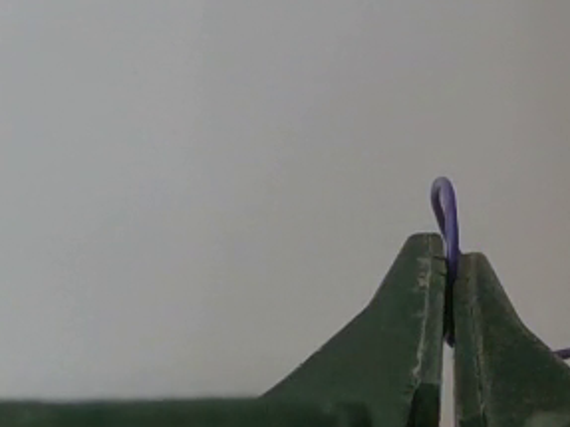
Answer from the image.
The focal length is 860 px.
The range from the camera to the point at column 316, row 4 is 53.4 centimetres.
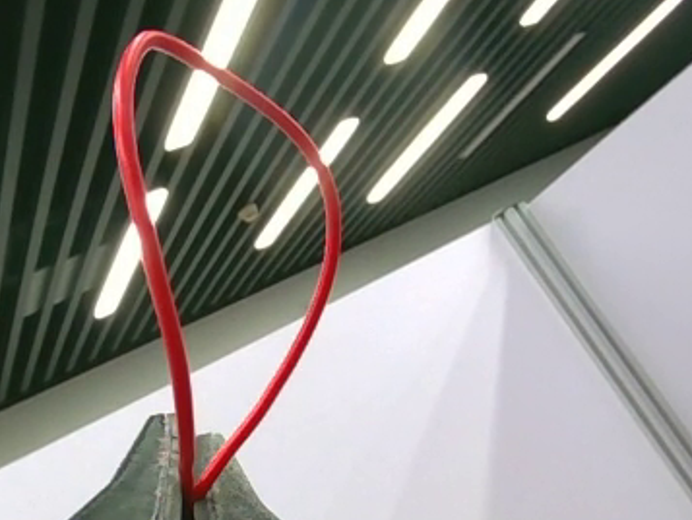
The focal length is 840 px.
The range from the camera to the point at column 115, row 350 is 413.3 centimetres.
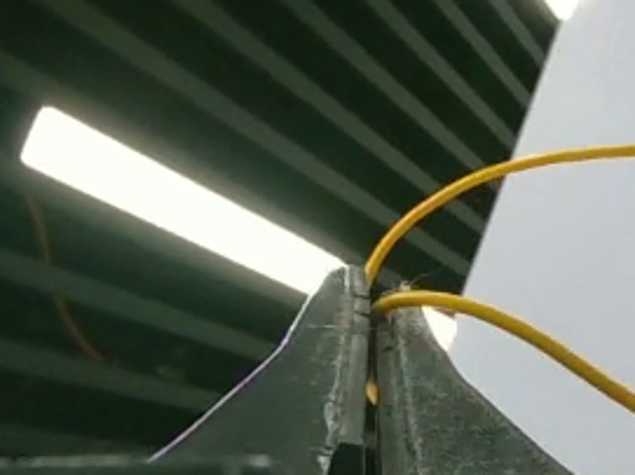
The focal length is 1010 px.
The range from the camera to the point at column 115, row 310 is 201.6 centimetres.
